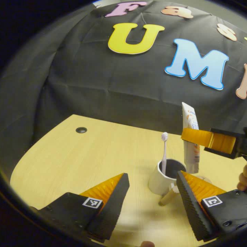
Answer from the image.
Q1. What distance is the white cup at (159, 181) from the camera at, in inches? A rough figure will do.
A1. 10 in

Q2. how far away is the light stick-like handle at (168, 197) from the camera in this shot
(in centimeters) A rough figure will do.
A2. 19 cm

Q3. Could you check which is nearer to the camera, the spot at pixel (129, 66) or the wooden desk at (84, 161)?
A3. The wooden desk at (84, 161)

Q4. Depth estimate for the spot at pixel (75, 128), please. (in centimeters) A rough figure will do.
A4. 58 cm

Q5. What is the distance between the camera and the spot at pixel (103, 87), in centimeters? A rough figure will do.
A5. 62 cm

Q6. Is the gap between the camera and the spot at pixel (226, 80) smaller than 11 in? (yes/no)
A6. No

